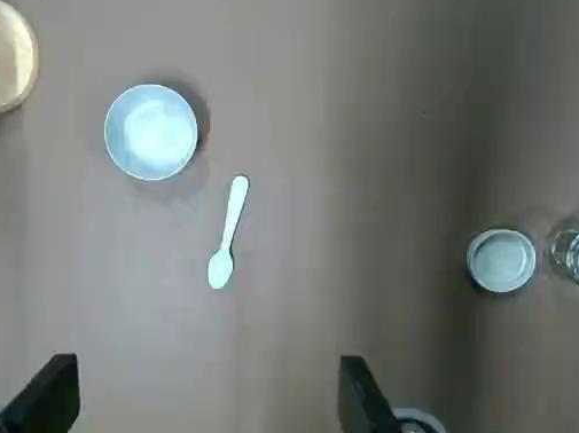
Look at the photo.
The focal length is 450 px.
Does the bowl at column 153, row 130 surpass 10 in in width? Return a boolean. False
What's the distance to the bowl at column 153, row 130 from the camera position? 23.6 in.
